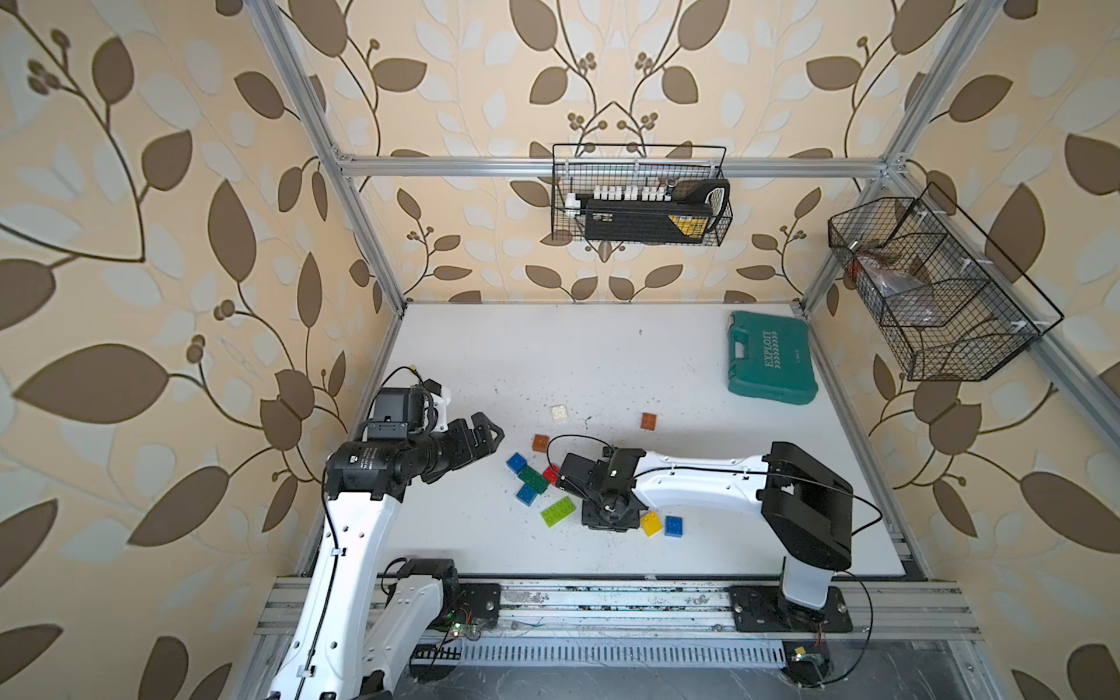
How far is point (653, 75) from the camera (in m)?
0.809
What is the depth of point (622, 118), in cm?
87.0
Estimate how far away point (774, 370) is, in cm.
102.7
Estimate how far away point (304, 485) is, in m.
0.864
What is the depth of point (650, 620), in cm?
74.3
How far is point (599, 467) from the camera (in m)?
0.675
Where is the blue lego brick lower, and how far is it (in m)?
(674, 526), 0.832 m
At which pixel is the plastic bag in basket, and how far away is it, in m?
(906, 294), 0.705 m
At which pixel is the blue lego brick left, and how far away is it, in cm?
(526, 494), 86.7 cm
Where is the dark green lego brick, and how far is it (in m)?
(534, 479), 0.897 m
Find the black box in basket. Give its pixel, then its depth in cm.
(693, 209), 84.1 cm
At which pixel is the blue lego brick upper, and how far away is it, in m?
(516, 462), 0.915 m
